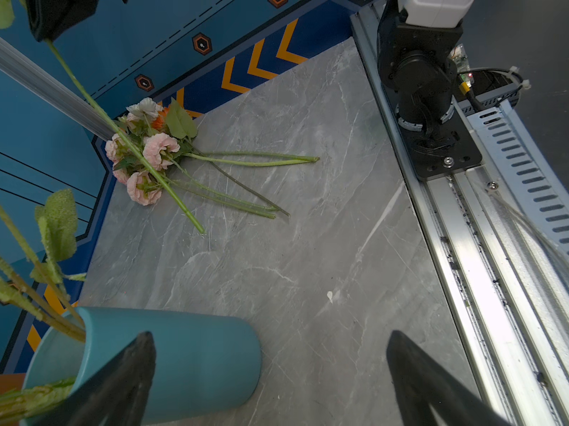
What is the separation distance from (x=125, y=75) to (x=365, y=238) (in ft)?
2.242

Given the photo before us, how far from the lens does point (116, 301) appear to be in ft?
1.566

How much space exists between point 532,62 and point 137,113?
0.713 meters

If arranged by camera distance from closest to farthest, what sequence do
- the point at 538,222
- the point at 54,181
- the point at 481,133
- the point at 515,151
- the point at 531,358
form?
the point at 531,358 → the point at 538,222 → the point at 515,151 → the point at 481,133 → the point at 54,181

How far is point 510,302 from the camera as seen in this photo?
0.823ft

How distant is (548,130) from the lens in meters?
0.291

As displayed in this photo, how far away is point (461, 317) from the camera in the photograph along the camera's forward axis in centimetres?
25.8

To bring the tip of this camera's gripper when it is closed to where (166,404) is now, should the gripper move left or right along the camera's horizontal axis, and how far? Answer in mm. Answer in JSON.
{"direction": "left", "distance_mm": 92}

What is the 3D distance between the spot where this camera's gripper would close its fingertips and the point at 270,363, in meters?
0.254

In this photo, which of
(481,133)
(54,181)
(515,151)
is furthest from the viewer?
(54,181)

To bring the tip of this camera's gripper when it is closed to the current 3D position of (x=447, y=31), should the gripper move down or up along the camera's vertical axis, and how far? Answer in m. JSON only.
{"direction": "up", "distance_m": 0.204}

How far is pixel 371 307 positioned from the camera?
0.954 feet

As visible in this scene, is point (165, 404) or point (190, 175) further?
point (190, 175)

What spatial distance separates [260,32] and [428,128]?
427mm

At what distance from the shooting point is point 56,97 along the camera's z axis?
0.595 m

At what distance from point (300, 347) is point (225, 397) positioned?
0.327 ft

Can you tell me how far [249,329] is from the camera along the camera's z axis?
31.5 cm

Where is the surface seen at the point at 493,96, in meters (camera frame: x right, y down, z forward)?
(0.274, -0.145, 0.329)

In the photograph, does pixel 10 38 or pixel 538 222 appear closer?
pixel 538 222

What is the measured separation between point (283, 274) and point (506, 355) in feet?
0.792

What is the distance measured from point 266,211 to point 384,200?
0.601 ft

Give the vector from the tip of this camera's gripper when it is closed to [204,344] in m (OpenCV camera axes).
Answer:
(-0.073, 0.072, 0.139)

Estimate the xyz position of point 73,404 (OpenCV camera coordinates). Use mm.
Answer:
(-54, 46, 59)

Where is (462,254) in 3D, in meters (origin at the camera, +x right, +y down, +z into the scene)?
(0.197, 0.043, 0.279)

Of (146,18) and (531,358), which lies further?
(146,18)

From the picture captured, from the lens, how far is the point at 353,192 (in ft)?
1.173

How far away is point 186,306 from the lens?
0.401 meters
